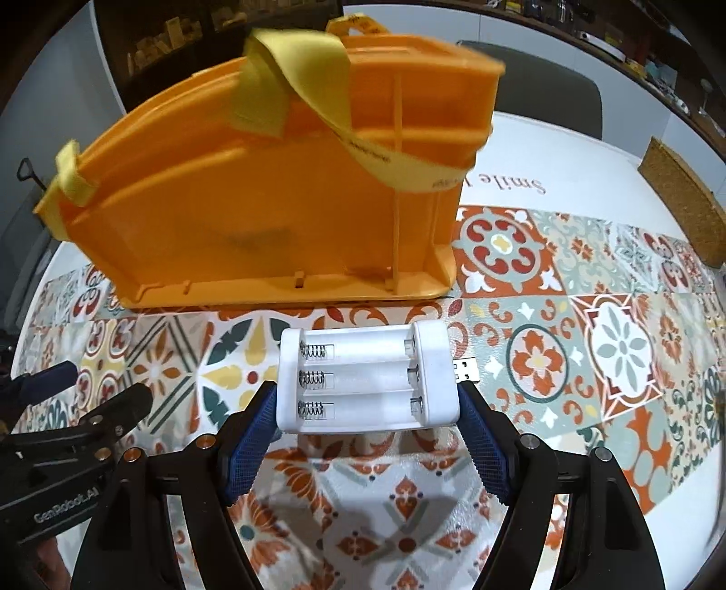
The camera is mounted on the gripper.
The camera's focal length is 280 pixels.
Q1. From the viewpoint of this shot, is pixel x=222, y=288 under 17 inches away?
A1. yes

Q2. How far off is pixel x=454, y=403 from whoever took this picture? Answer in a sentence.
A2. The distance between the camera and pixel x=454, y=403 comes out to 4 inches.

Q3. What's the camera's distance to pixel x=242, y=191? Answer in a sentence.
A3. Pixel x=242, y=191 sits 4 inches from the camera.

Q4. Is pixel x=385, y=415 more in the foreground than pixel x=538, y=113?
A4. yes

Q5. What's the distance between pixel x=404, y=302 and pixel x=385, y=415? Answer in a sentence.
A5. Between pixel x=404, y=302 and pixel x=385, y=415, the distance is 4 inches.

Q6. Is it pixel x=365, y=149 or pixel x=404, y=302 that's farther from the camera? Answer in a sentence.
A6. Between pixel x=365, y=149 and pixel x=404, y=302, the more distant from the lens is pixel x=404, y=302.

